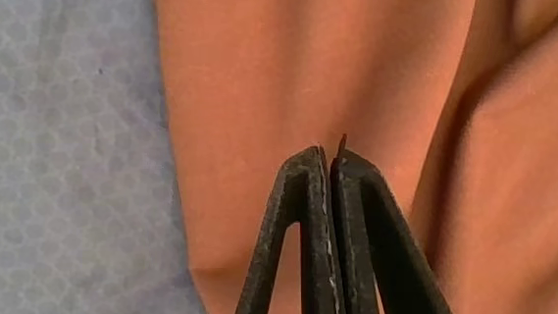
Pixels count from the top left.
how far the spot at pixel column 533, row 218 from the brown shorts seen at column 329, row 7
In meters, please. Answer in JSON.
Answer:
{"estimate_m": 0.136}
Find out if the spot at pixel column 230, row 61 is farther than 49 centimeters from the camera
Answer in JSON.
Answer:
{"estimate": false}
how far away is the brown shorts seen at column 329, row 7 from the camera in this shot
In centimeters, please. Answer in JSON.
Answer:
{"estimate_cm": 23.5}
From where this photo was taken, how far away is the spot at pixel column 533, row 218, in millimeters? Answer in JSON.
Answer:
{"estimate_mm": 287}
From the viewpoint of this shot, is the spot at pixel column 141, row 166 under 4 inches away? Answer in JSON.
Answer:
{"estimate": false}
